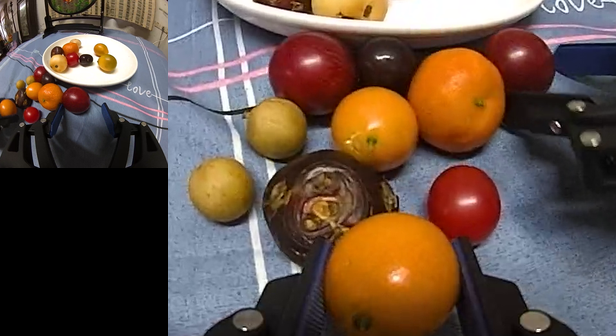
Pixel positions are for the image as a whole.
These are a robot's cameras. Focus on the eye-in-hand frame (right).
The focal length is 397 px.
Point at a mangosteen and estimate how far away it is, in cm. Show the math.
Pixel: (326, 204)
Endpoints: (269, 228), (369, 168)
Apparent size = √((369 - 269)² + (228 - 168)²) = 117 px
Real size ≈ 4.1 cm
Distance from the camera = focal length · real size / apparent size = 397 · 4.1 / 117 = 13.9 cm
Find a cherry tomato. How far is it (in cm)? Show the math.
Pixel: (463, 204)
Endpoints: (427, 197), (501, 210)
Apparent size = √((501 - 427)² + (210 - 197)²) = 75 px
Real size ≈ 2.8 cm
Distance from the camera = focal length · real size / apparent size = 397 · 2.8 / 75 = 14.8 cm
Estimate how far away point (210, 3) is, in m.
0.228
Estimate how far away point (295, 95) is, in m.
0.165
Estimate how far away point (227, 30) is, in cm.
21.3
